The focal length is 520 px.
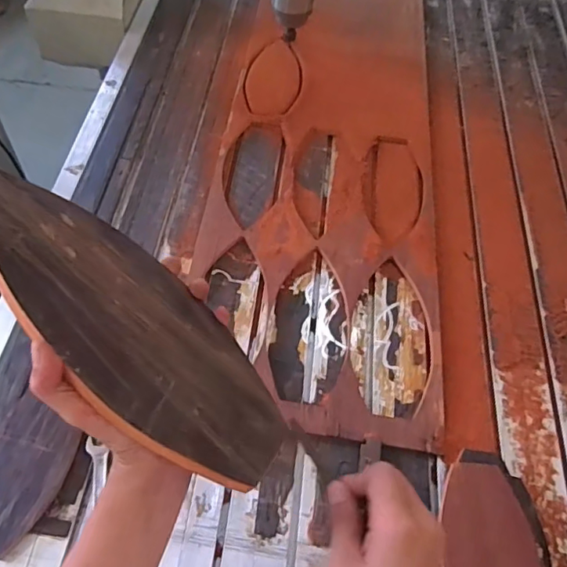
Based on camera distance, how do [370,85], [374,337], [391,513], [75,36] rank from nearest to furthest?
[391,513] < [374,337] < [370,85] < [75,36]

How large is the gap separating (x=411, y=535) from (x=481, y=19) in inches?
60.21

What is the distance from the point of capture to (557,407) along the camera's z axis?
0.860 metres

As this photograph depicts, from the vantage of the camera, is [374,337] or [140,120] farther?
[140,120]

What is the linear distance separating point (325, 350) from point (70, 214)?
578 mm

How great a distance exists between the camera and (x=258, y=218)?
40.02 inches

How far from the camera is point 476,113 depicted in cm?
125.2

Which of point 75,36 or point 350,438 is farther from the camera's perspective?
point 75,36

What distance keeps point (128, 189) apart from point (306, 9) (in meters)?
0.604

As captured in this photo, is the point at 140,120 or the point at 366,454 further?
the point at 140,120

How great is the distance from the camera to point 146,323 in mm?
364

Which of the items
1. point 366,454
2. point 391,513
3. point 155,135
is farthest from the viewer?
point 155,135

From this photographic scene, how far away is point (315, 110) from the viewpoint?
1.211 meters

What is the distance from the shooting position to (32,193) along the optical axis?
370 millimetres

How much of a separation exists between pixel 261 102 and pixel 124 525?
3.465 ft

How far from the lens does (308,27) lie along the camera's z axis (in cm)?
137.4

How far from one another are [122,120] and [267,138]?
334 millimetres

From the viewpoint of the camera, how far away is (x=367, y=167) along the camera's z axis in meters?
1.129

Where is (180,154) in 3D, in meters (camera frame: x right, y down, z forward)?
(-0.225, -0.278, 1.115)

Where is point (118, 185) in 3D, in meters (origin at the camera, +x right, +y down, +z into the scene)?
(-0.342, -0.202, 1.052)

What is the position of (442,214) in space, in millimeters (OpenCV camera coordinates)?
(316, -136, 1061)

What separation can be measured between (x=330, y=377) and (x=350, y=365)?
0.135ft

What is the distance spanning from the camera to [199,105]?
120.6cm
